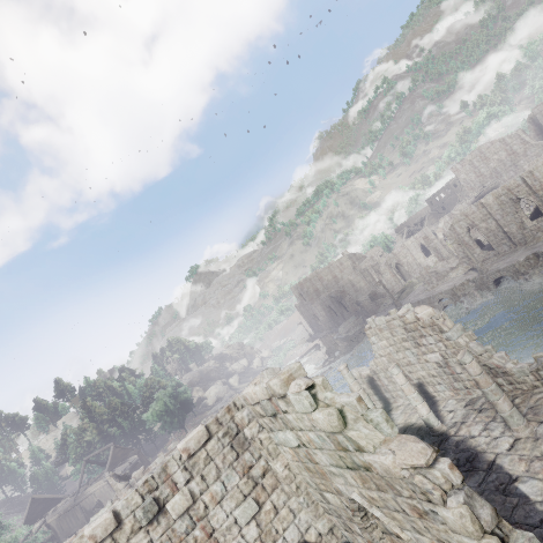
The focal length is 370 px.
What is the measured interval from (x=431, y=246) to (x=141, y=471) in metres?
48.9

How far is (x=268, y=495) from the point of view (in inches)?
367

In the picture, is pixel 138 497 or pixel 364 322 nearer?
pixel 138 497

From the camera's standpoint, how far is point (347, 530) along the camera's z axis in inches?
347

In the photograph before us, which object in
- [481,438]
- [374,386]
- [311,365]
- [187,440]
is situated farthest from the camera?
[311,365]

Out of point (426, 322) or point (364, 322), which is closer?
point (426, 322)

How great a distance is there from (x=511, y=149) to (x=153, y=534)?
66212 millimetres

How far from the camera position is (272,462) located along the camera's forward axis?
369 inches

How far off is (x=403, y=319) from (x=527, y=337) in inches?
589

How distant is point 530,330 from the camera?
27.4 m

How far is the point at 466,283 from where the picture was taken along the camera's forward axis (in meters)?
43.9

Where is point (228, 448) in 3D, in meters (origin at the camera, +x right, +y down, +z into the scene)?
(-1.13, 4.58, 9.36)

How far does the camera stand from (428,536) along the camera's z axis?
611 cm

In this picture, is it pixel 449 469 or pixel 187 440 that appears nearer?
pixel 449 469

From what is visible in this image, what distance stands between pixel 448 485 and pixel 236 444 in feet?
17.7

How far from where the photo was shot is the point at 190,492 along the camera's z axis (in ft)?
28.2

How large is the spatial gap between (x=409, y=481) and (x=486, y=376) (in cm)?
877

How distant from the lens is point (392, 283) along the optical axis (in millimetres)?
67226

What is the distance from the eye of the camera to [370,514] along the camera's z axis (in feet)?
25.2

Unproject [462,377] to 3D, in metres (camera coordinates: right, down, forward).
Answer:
(8.57, 4.81, 16.85)

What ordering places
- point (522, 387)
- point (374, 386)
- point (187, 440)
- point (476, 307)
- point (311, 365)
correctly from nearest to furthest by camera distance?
point (187, 440) → point (522, 387) → point (374, 386) → point (476, 307) → point (311, 365)

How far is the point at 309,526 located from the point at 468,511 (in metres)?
5.49

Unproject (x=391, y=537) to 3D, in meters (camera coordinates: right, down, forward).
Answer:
(2.48, 5.57, 7.67)
